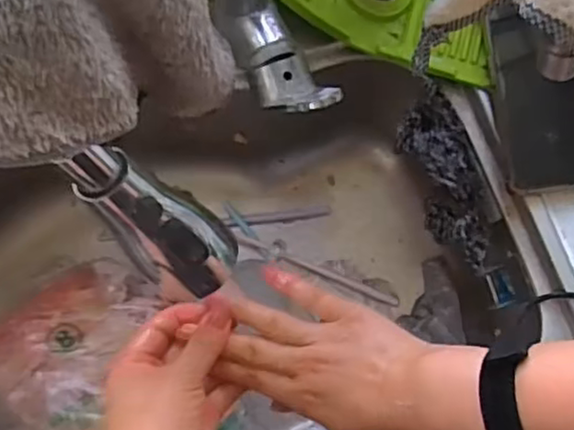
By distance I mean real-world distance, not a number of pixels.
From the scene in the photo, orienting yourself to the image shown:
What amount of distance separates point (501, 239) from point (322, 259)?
0.224 meters

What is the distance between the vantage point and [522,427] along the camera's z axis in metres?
0.328

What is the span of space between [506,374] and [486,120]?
0.853ft

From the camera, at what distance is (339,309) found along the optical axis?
0.413 m

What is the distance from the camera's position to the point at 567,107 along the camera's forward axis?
500 millimetres

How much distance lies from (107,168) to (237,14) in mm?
208

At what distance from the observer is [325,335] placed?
1.354 ft

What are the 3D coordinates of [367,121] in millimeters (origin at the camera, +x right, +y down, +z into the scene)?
(87, -94, 697)

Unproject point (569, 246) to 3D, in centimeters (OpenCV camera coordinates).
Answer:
(23.1, 2.6, 51.6)

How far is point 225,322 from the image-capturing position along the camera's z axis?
0.420 m

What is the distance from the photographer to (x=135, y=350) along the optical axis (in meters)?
0.427

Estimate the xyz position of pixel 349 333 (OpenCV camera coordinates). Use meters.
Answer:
(0.040, 0.074, 0.410)

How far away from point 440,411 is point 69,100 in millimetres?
245

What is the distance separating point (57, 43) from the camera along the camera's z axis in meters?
0.226

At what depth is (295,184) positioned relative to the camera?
0.738 metres

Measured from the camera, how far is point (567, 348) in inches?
12.67
